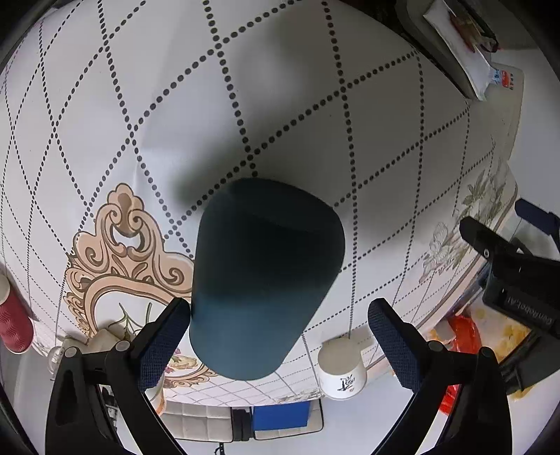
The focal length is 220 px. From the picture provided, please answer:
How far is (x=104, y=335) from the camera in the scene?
19.0 cm

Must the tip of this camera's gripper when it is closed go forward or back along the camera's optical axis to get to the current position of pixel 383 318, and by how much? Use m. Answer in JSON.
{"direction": "back", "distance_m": 0.038}

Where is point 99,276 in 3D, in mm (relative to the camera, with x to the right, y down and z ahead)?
(-194, 43, 172)

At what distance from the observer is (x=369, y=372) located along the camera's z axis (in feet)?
1.463

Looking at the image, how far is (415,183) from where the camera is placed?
157mm

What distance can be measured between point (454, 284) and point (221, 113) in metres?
0.376

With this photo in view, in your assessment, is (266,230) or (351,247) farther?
(351,247)

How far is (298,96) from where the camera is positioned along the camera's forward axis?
4.46 inches

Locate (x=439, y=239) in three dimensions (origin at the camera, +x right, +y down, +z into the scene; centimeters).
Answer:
(18.6, 0.2, 20.0)

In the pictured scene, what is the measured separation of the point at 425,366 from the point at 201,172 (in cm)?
16.1

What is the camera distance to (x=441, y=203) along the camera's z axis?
0.564ft

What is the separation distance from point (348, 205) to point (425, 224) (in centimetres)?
10.0

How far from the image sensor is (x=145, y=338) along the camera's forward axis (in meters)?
0.072

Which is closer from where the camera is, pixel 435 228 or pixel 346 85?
pixel 346 85

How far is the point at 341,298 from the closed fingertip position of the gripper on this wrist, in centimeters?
12.5

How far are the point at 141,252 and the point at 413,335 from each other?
0.662ft

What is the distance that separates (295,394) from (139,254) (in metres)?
0.526

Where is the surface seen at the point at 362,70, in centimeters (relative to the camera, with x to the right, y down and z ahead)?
(5.6, -11.1, 10.3)

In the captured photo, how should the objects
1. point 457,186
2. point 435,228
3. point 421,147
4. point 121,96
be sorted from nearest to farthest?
point 121,96
point 421,147
point 457,186
point 435,228

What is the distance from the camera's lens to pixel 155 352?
72 mm

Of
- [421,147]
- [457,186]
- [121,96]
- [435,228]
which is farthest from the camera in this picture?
[435,228]

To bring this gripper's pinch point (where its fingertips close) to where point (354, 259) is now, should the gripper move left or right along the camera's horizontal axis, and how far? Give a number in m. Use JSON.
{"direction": "right", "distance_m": 0.072}

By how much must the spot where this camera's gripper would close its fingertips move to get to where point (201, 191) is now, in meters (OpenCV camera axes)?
(-0.055, -0.069, 0.012)

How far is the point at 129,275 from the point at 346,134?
0.228 meters

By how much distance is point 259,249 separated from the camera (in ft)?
0.304

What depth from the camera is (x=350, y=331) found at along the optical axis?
0.922 ft

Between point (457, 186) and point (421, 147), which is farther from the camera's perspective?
point (457, 186)
